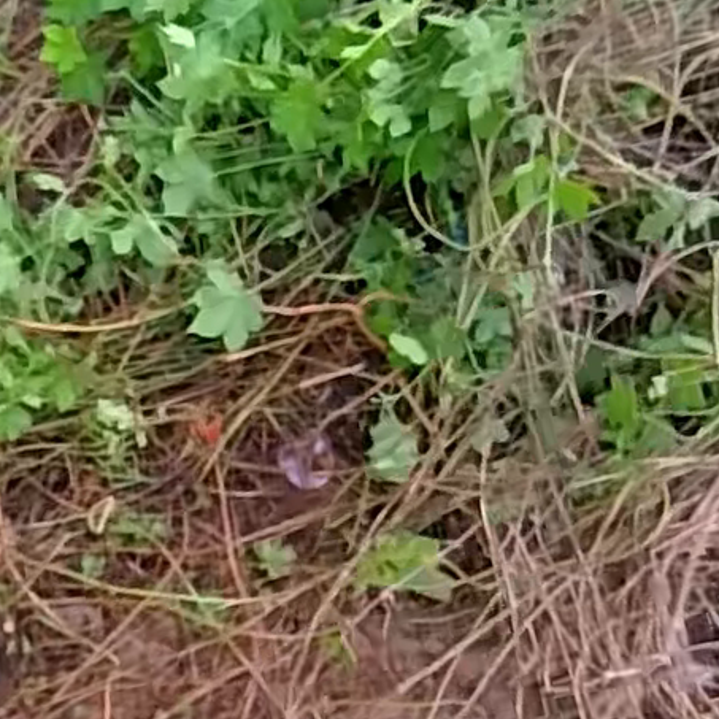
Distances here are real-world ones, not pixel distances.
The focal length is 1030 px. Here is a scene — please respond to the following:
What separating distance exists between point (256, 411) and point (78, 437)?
215 millimetres

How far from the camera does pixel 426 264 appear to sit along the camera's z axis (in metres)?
1.027

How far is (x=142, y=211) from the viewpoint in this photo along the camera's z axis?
1110 mm

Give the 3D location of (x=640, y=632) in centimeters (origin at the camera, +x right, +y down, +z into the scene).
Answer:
(22.2, 21.9, 83.1)

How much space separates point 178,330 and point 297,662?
1.275 feet

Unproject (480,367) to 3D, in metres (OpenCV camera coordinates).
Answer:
(0.115, 0.010, 1.015)

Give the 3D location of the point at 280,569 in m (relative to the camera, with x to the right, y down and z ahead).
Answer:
(-0.089, 0.230, 1.108)

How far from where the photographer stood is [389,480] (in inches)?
39.66

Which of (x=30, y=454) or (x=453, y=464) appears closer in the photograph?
(x=453, y=464)

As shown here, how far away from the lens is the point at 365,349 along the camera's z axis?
42.96 inches

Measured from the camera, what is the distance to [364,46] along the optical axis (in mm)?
905

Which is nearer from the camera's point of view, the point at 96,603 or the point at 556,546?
the point at 556,546

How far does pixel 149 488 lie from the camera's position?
1152mm

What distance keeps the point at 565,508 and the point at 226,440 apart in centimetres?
41.0

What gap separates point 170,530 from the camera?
1.167 metres

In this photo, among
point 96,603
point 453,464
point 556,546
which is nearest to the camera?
point 556,546

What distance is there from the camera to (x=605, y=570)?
0.846 meters

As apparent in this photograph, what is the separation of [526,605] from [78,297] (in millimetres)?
648

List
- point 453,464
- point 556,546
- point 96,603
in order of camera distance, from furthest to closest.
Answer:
point 96,603 > point 453,464 > point 556,546

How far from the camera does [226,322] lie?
1.087m

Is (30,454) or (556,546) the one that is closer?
(556,546)

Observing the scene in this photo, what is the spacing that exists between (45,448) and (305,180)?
1.398 ft

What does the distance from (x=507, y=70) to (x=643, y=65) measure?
112 mm
